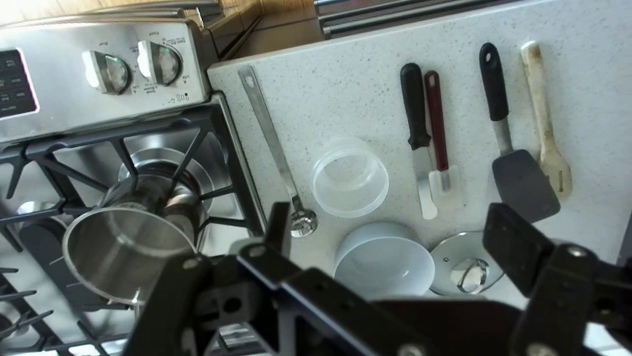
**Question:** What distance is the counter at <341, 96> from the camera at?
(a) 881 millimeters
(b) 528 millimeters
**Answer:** (b) 528 millimeters

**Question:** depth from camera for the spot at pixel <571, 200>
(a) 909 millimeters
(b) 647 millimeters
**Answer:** (b) 647 millimeters

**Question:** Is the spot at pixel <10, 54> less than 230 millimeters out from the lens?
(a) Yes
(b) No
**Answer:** (b) No

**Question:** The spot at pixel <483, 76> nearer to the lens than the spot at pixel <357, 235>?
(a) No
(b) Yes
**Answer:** (b) Yes

